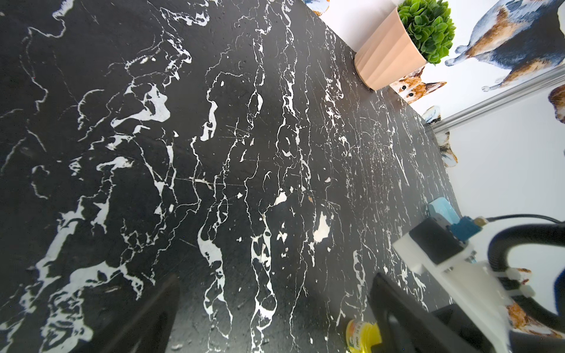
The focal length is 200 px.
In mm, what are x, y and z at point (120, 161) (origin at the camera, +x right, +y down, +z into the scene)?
(-126, -8, 160)

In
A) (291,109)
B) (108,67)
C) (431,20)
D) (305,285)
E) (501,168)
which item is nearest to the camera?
(108,67)

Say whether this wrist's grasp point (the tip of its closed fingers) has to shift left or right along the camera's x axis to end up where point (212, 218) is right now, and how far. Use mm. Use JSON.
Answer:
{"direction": "left", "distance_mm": 61}

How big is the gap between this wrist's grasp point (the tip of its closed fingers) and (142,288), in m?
0.11

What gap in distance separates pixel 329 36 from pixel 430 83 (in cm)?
41.2

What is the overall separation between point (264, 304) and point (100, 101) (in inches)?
8.76

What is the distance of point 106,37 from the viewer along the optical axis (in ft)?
0.61

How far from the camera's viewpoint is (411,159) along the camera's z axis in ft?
1.75

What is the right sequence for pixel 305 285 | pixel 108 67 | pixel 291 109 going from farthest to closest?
pixel 291 109 > pixel 305 285 > pixel 108 67

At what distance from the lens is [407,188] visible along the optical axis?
46.1 centimetres

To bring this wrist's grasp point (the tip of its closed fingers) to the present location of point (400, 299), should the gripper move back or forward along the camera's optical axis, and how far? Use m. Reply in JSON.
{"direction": "back", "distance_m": 0.017}

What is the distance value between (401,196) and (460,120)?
1.802 feet

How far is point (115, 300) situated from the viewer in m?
0.13

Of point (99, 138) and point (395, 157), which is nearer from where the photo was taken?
point (99, 138)

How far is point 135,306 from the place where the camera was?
0.230 feet

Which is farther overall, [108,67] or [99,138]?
[108,67]

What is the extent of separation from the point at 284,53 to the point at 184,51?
0.18 metres

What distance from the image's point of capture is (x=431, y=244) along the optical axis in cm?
16.4

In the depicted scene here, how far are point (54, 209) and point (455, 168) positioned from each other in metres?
0.99

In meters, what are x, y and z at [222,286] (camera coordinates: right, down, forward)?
(-0.048, 0.094, 0.174)

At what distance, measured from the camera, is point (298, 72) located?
1.165ft

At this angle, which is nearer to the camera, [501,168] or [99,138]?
[99,138]

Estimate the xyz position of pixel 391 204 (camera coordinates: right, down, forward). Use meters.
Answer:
(0.230, 0.061, 0.394)

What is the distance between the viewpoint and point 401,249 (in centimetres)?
17.8

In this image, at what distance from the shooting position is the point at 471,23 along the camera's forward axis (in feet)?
1.64

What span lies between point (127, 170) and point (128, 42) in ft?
0.41

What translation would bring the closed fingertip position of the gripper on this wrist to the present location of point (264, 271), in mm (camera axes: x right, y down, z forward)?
(-13, 43, 104)
